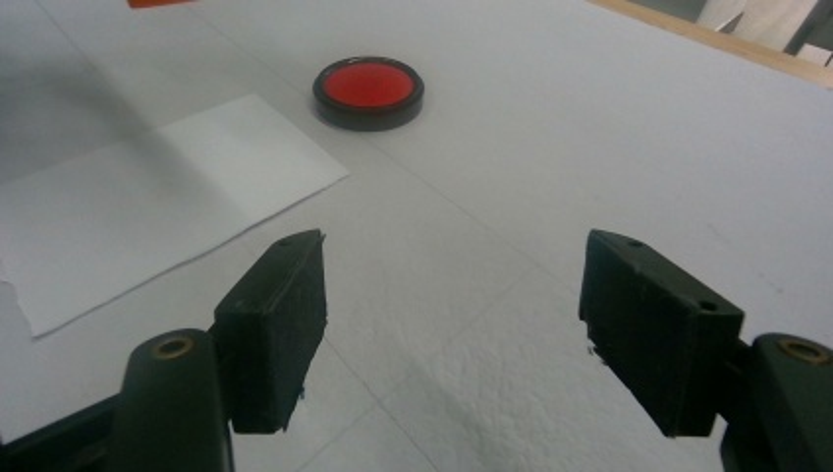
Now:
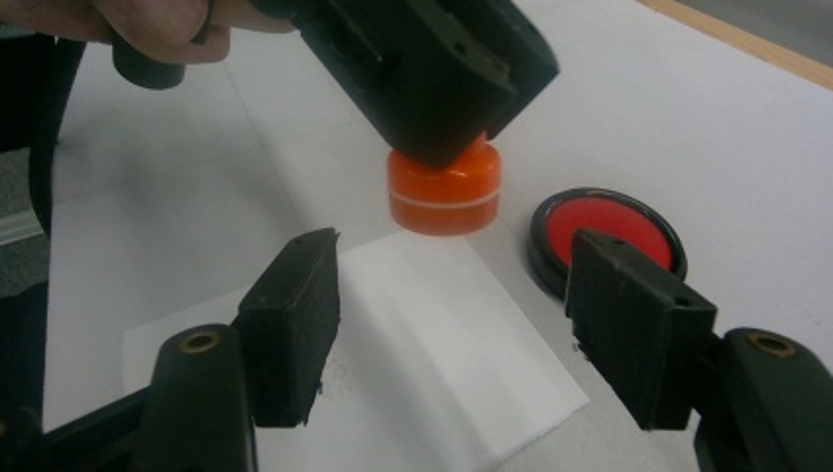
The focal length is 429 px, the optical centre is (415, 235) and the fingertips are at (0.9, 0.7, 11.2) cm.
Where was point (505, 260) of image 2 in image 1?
[295, 109]
